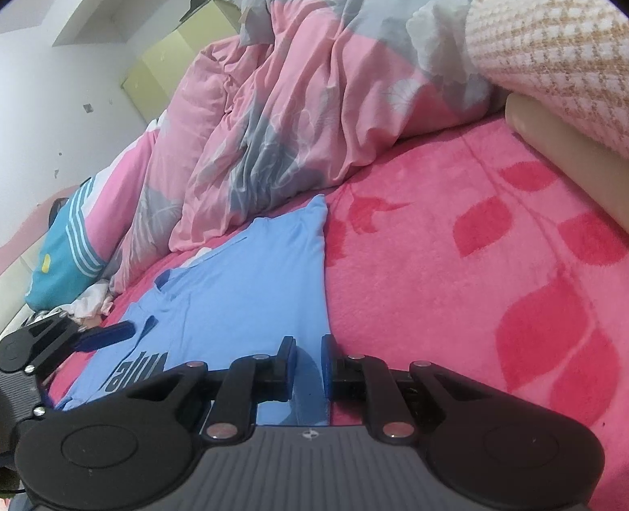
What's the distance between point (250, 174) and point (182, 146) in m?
0.296

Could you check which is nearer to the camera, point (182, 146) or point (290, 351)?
point (290, 351)

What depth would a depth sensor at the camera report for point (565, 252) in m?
0.113

